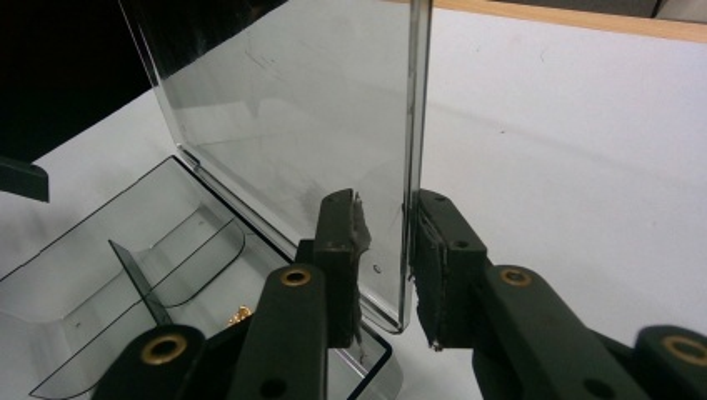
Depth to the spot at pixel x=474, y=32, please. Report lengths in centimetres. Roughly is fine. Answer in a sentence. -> Measured from the camera, the spot at pixel x=474, y=32 is 31 centimeters away.
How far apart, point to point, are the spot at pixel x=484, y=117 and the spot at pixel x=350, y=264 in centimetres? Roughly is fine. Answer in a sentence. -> The spot at pixel x=484, y=117 and the spot at pixel x=350, y=264 sit about 20 centimeters from each other.
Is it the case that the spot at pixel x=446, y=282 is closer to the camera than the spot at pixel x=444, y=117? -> Yes
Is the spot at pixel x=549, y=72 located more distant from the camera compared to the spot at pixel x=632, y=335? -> Yes
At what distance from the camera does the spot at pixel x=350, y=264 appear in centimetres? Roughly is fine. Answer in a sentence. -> The spot at pixel x=350, y=264 sits 8 centimeters from the camera.
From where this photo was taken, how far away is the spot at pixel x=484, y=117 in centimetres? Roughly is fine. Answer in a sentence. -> The spot at pixel x=484, y=117 sits 24 centimeters from the camera.
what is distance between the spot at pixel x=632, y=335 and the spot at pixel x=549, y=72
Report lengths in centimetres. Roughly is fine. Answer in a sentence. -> The spot at pixel x=632, y=335 and the spot at pixel x=549, y=72 are 18 centimeters apart.
